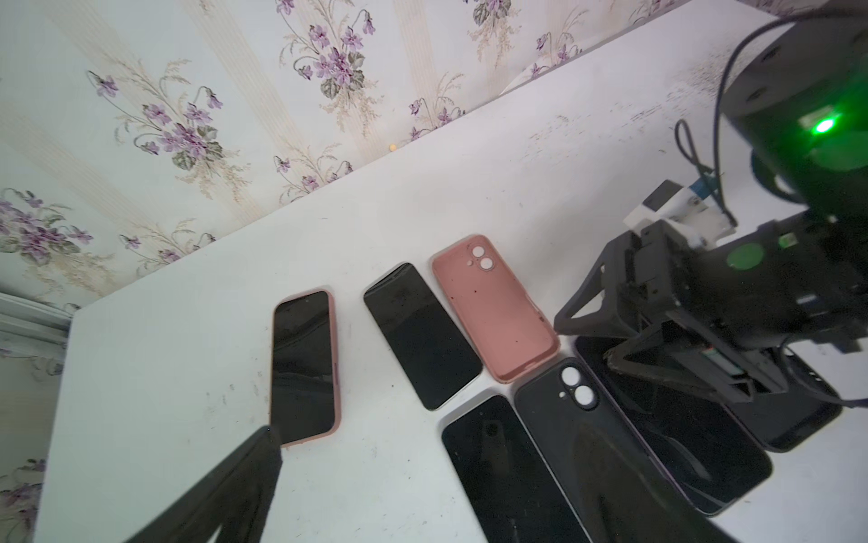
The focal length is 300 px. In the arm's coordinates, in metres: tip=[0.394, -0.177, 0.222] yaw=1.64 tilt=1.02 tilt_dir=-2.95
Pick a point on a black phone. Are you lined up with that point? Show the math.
Black phone: at (522, 512)
Spot straight below the gripper: (475, 453)
Gap right in the image ≈ 0.034 m
Gap up in the image ≈ -0.038 m
Image right, in the arm's axes = (cos(yaw), sin(yaw)) = (cos(1.64), sin(1.64)) = (-0.069, 0.998)
Image up, in the arm's axes = (-sin(yaw), cos(yaw)) = (-0.998, -0.069)
Move = gap right * image right + gap up * image up = 0.034 * (-0.069, 0.998) + (-0.038) * (-0.998, -0.069) = (0.036, 0.037) m
Target = tip + move = (0.394, -0.177) + (0.036, 0.037) = (0.430, -0.140) m
Length of the move = sqrt(0.036^2 + 0.037^2) = 0.052 m
Lined up (within 0.02 m)? 0.052 >= 0.02, so no
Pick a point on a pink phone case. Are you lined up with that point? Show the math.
Pink phone case: at (511, 332)
Spot straight below the gripper: (475, 453)
Gap right in the image ≈ 0.045 m
Gap up in the image ≈ 0.101 m
Image right, in the arm's axes = (cos(yaw), sin(yaw)) = (cos(1.64), sin(1.64)) = (-0.069, 0.998)
Image up, in the arm's axes = (-sin(yaw), cos(yaw)) = (-0.998, -0.069)
Move = gap right * image right + gap up * image up = 0.045 * (-0.069, 0.998) + 0.101 * (-0.998, -0.069) = (-0.104, 0.038) m
Target = tip + move = (0.394, -0.177) + (-0.104, 0.038) = (0.290, -0.139) m
Length of the move = sqrt((-0.104)^2 + 0.038^2) = 0.111 m
Lined up (within 0.02 m)? 0.111 >= 0.02, so no
